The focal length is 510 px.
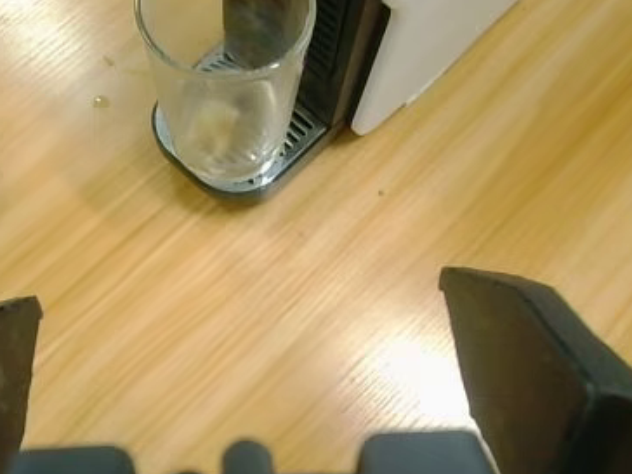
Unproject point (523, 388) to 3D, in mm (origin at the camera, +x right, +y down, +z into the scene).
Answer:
(37, 27, 95)

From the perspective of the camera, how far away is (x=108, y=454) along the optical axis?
0.171 ft

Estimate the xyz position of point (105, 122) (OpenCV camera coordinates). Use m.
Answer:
(-0.129, -0.070, 0.318)

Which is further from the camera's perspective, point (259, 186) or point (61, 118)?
point (61, 118)

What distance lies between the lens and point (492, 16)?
1.221ft

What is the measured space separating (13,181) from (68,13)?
0.407ft

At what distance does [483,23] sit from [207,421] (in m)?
0.29

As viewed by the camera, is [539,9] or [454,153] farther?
[539,9]

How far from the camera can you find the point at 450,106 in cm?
36.2

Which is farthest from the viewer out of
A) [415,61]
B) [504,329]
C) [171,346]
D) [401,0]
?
[415,61]

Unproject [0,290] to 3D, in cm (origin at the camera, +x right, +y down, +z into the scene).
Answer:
(-17.4, 2.7, 26.4)

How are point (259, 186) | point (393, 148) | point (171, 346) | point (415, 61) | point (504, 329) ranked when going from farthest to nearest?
1. point (393, 148)
2. point (415, 61)
3. point (259, 186)
4. point (171, 346)
5. point (504, 329)

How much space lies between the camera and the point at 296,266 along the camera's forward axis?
301 mm

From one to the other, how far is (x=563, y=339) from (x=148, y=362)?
22.3 centimetres

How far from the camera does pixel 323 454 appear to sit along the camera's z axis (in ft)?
0.85

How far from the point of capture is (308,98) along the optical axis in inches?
12.14

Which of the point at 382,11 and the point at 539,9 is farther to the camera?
the point at 539,9

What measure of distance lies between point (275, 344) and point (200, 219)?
8.6 centimetres

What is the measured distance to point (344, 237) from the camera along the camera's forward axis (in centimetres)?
31.3

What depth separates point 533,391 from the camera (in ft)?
0.30

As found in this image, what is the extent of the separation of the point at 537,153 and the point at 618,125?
2.39 inches

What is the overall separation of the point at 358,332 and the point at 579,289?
0.13 meters

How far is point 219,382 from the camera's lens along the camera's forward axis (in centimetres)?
26.5
